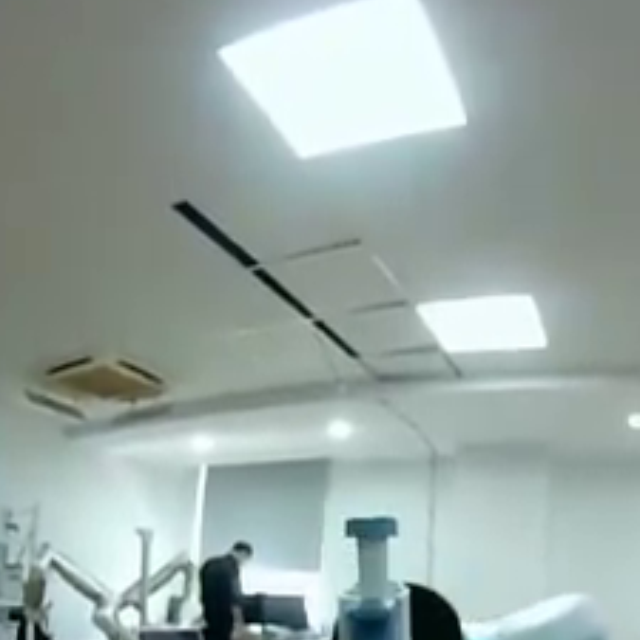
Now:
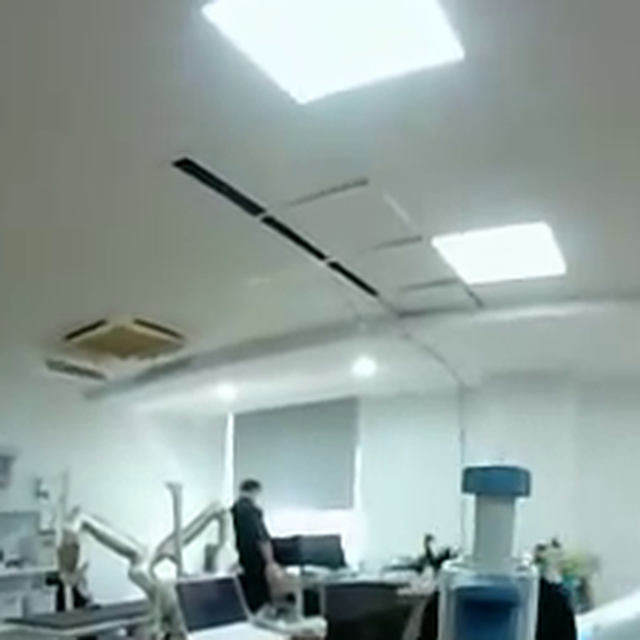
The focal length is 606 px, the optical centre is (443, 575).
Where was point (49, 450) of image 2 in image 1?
[23, 483]
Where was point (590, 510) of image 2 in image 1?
[555, 584]
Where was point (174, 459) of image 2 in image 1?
[146, 506]
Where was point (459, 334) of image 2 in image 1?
[435, 402]
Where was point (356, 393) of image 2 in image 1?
[330, 455]
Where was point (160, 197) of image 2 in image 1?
[155, 240]
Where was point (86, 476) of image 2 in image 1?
[57, 513]
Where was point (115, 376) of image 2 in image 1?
[93, 416]
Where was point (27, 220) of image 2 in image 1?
[24, 246]
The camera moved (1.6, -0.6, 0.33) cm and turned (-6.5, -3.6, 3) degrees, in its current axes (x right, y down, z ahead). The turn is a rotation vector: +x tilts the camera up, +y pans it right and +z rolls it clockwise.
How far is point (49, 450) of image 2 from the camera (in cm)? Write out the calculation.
Same point in image 1: (23, 483)
Lens distortion: too large to triangulate
Estimated depth ≈ 431.5 cm
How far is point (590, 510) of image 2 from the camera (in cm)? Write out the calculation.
Same point in image 1: (555, 584)
Lens distortion: small
With the camera's turn undone = (555, 584) rotated by (6.5, 3.6, -3) degrees = (594, 508)
Disparity in x = 594 − 590 = 4 px, too small to triangulate
Estimated depth ≈ 501.8 cm
